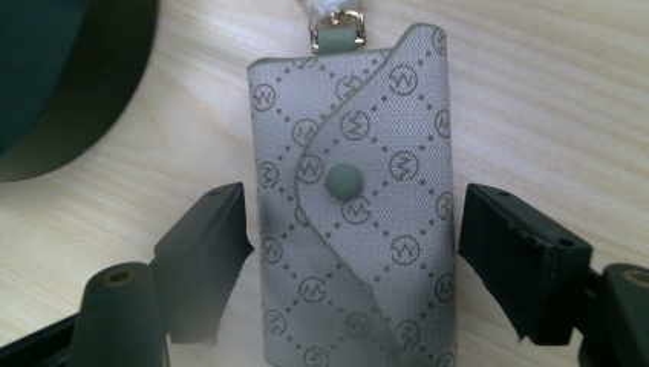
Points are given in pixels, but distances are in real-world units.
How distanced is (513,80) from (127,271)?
125mm

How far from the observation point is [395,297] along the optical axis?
93mm

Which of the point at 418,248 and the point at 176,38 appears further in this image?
the point at 176,38

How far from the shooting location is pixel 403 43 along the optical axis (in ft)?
0.30

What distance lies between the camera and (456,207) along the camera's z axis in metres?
0.12

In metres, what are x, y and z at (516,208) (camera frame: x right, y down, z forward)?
(0.045, 0.006, 0.077)

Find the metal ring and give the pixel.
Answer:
[334, 28]

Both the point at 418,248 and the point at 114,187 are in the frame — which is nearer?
the point at 418,248

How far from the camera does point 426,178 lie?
0.307 ft

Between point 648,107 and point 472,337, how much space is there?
97 millimetres

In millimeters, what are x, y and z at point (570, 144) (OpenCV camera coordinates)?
(84, -14, 112)

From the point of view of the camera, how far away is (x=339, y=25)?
10.8cm

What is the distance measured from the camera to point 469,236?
90mm

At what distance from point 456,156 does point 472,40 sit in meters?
0.04

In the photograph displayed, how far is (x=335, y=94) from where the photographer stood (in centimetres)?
9.8

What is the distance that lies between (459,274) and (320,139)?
0.235ft

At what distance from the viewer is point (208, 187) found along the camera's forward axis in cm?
12.7
